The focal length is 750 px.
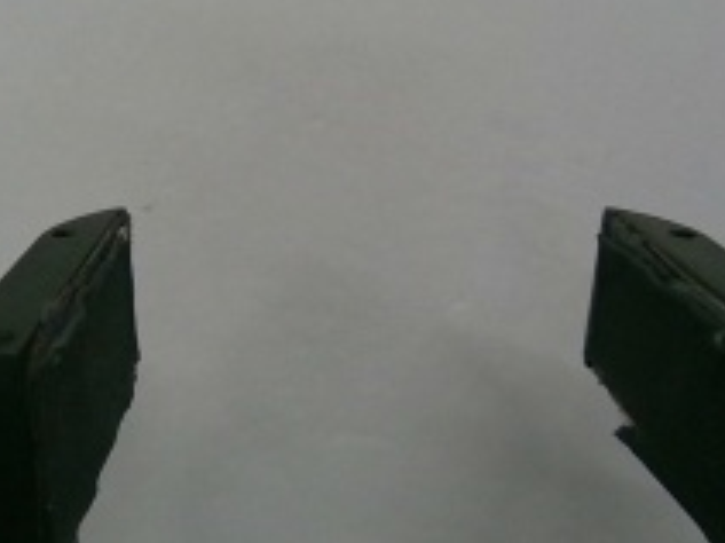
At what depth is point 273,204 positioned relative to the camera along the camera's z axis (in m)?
0.138

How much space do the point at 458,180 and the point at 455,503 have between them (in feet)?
0.190

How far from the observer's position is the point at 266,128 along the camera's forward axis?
0.145 m

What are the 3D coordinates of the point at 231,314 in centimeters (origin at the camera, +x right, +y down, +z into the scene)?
(-2.3, 0.7, 12.8)

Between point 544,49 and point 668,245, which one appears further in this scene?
point 544,49

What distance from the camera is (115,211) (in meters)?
0.089

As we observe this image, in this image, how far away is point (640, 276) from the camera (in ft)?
0.282

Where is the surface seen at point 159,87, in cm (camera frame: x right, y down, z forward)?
(-4.2, -3.8, 14.8)

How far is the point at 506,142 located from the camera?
5.76 inches

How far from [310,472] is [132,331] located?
0.041 meters

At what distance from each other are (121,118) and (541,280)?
86 mm

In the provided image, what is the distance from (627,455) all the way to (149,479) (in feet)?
0.243

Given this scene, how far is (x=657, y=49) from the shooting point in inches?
6.25

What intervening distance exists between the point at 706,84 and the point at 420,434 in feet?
0.310

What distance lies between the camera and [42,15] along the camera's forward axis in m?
0.154

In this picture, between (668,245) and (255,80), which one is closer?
(668,245)

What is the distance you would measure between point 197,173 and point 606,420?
83mm

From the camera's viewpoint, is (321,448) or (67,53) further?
(67,53)

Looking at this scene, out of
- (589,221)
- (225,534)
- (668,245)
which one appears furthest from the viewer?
(589,221)

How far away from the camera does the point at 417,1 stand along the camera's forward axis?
16.1cm

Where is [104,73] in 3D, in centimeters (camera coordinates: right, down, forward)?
(-5.4, -4.1, 14.9)

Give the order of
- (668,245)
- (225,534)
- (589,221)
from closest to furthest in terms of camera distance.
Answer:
(668,245) < (225,534) < (589,221)

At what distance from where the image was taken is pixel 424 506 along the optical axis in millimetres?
117
